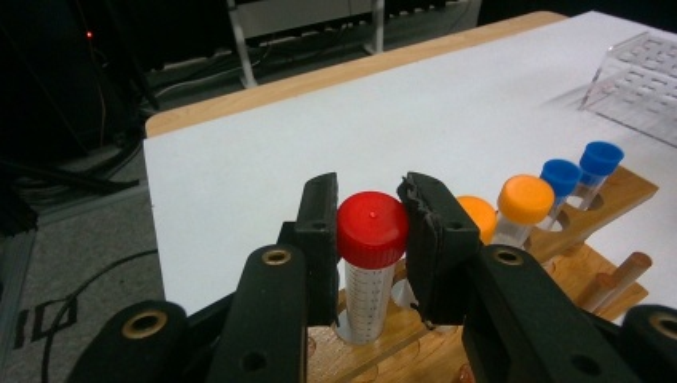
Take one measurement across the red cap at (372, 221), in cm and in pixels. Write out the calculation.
True size: about 2.2 cm
Edge pixels: (372, 192), (372, 268)
Size in the image = 268 - 192 = 76 px
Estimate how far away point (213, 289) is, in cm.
26.5
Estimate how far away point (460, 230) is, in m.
0.073
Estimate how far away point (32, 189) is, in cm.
135.5
